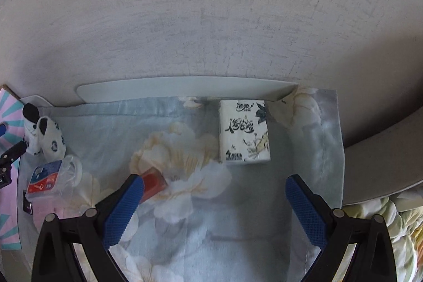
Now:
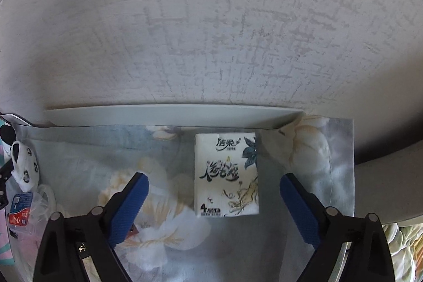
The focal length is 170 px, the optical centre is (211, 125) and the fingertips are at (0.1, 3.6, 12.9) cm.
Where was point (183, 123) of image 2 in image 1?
[209, 94]
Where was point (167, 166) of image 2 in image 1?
[195, 128]
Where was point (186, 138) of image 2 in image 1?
[210, 107]
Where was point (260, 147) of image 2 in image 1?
[268, 114]
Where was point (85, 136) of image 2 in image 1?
[118, 109]
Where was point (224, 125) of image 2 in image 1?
[241, 96]
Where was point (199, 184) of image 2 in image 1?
[224, 136]
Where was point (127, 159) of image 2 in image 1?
[160, 125]
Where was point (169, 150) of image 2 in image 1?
[196, 116]
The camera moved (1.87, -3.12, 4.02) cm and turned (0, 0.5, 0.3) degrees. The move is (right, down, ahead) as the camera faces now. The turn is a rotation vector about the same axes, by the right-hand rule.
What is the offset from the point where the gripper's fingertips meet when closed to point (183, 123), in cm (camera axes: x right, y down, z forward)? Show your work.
Same point in image 1: (209, 94)
Lens distortion: small
Corrected for the turn = (209, 94) rotated by (0, -0.5, -0.3) degrees = (207, 94)
Disparity in y = 94 - 123 = -29 px
Pixels from centre = 94 - 125 = -31 px
Depth = (focal length * move down - pixels from centre * move ahead) / disparity = (170 * (-3.12) - (-31) * 4.02) / (-29) = (-530.4 - (-124.62)) / (-29) = -405.78 / (-29) = 14.0 cm
Right of the camera = (x - centre x) * depth / focal length = (183 - 211) * 14.0 / 170 = -2.3 cm
Down from the camera = (y - centre y) * depth / focal length = (123 - 125) * 14.0 / 170 = -0.2 cm
From the fingertips = (right, down, depth) - fingertips = (-2.3, -0.2, 14.0) - (0.1, 3.6, 12.9) = (-2.4, -3.8, 1.1) cm
Between the fingers? no
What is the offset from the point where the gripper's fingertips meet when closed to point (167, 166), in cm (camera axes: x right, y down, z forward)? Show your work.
Same point in image 1: (195, 128)
Lens distortion: small
Corrected for the turn = (195, 128) rotated by (0, -0.5, -0.3) degrees = (194, 128)
Disparity in y = 128 - 166 = -38 px
Pixels from centre = 128 - 125 = 3 px
Depth = (focal length * move down - pixels from centre * move ahead) / disparity = (170 * (-3.12) - 3 * 4.02) / (-38) = (-530.4 - 12.06) / (-38) = -542.46 / (-38) = 14.3 cm
Right of the camera = (x - centre x) * depth / focal length = (167 - 211) * 14.3 / 170 = -3.7 cm
Down from the camera = (y - centre y) * depth / focal length = (166 - 125) * 14.3 / 170 = 3.4 cm
From the fingertips = (right, down, depth) - fingertips = (-3.7, 3.4, 14.3) - (0.1, 3.6, 12.9) = (-3.8, -0.2, 1.4) cm
Between the fingers? maybe
